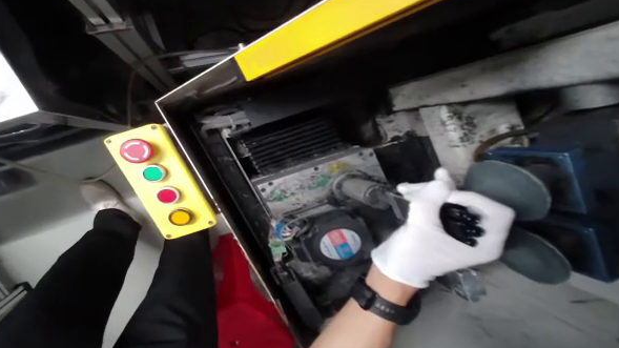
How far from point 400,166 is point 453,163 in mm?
87

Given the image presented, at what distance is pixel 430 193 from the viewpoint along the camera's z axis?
0.32m

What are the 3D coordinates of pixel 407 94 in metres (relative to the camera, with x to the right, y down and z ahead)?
(0.158, -0.178, 0.588)

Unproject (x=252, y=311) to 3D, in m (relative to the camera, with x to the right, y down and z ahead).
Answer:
(-0.154, 0.482, 0.874)

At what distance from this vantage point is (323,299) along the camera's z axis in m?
0.65

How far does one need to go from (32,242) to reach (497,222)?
140.7 cm

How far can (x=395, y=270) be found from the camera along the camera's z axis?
1.109 feet

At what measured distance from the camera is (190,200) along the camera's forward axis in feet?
1.31

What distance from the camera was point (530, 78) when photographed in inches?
15.53

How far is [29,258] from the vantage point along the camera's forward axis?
3.464ft

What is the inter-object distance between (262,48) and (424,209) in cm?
22.6

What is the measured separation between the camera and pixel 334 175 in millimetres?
515

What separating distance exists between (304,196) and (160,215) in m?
0.21

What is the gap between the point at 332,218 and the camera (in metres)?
0.42

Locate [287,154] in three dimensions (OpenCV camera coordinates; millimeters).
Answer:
(-38, -43, 536)

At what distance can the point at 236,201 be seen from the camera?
526 mm
